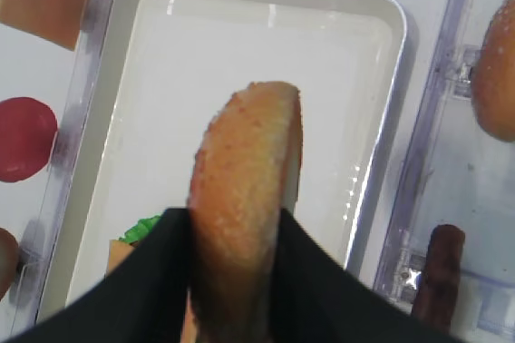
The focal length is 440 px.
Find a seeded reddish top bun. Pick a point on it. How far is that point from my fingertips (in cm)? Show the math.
Where the fingertips would meet: at (225, 237), depth ≈ 12.2 cm
Seeded reddish top bun: at (493, 73), depth ≈ 23.3 cm
Ahead = object depth - fingertip depth = 23.3 - 12.2 = 11.1 cm
Right of the fingertips ≈ 13.9 cm
Down from the fingertips ≈ -6.3 cm
Distance = √(ahead² + right² + down²) = √(11.1² + 13.9² + (-6.3)²) = 18.9 cm
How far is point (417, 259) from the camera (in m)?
0.311
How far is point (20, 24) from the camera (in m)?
0.380
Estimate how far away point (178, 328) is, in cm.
10.1
